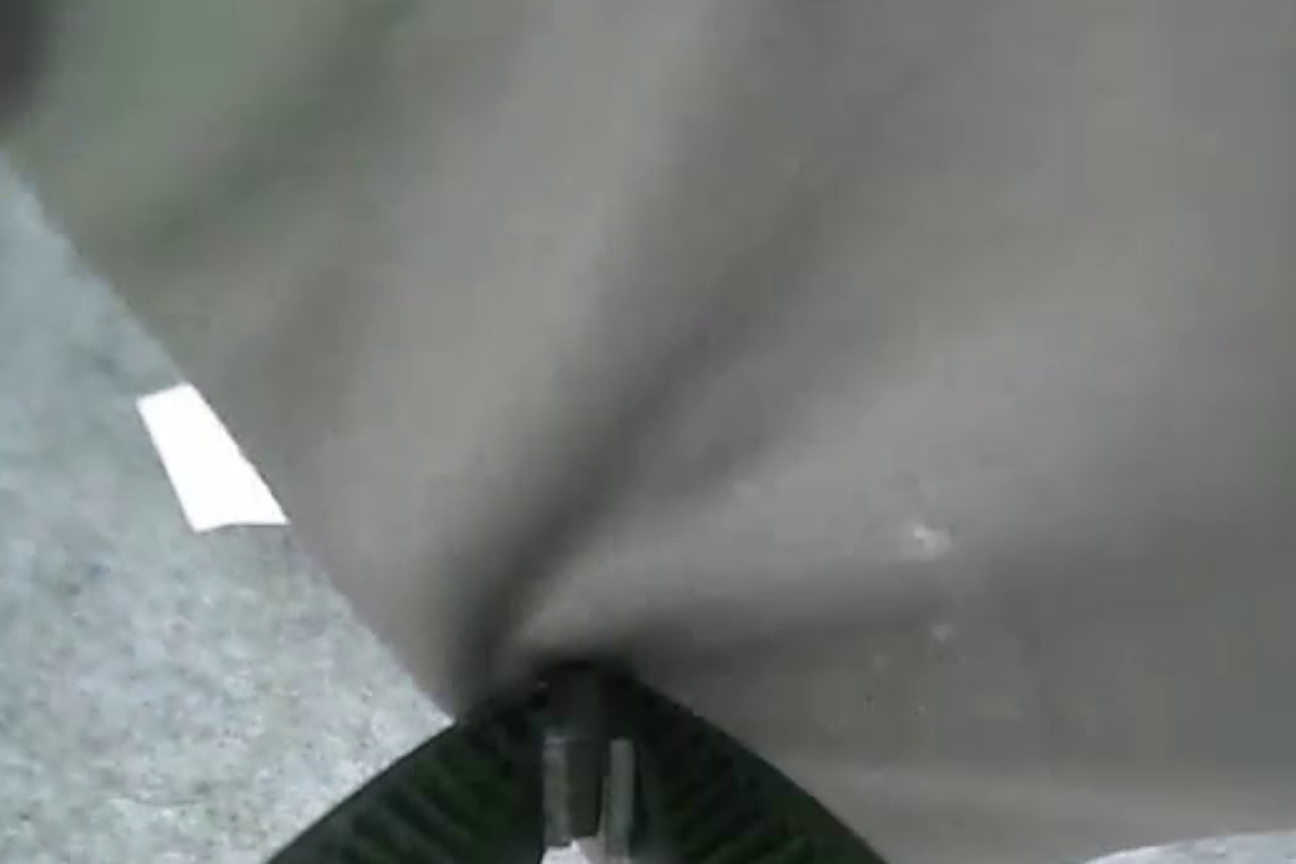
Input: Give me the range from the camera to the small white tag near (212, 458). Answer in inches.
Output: 4.9in
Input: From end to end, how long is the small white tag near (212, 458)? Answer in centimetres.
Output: 1.8cm
